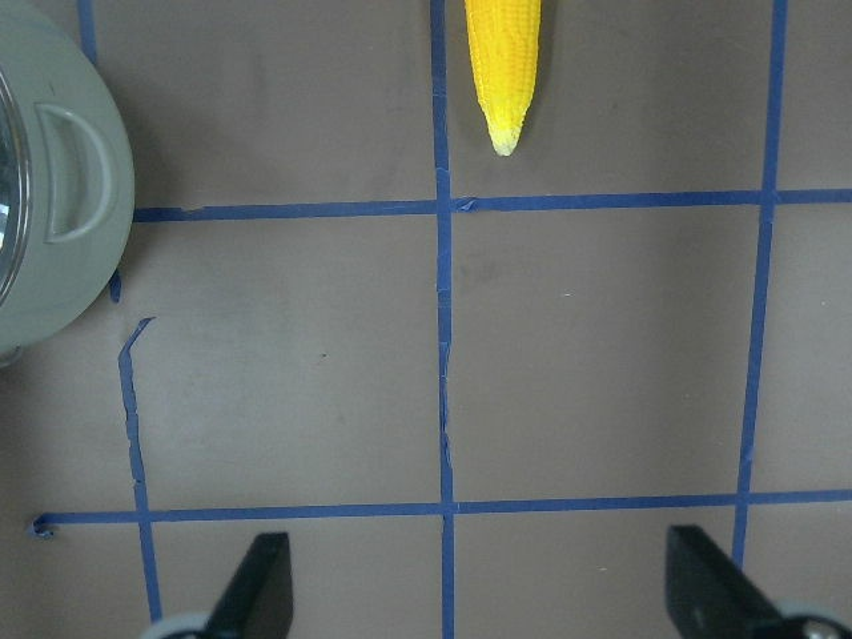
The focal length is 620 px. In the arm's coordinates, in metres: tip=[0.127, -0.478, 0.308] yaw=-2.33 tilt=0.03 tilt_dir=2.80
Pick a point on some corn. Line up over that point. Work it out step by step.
Corn: pixel (501, 25)
Going straight down, the gripper lands at: (442, 344)
Gap right in the image ≈ 0.039 m
Gap up in the image ≈ 0.210 m
Image right, in the arm's axes = (cos(yaw), sin(yaw)) = (cos(-2.33), sin(-2.33)) = (-0.688, -0.725)
Image up, in the arm's axes = (-sin(yaw), cos(yaw)) = (0.725, -0.688)
Move = gap right * image right + gap up * image up = 0.039 * (-0.688, -0.725) + 0.210 * (0.725, -0.688) = (0.125, -0.173) m
New position = tip + move = (0.127, -0.478) + (0.125, -0.173) = (0.252, -0.651) m
Distance to move = sqrt(0.125^2 + (-0.173)^2) = 0.213 m
Already lined up (within 0.02 m)? 0.213 >= 0.02, so no
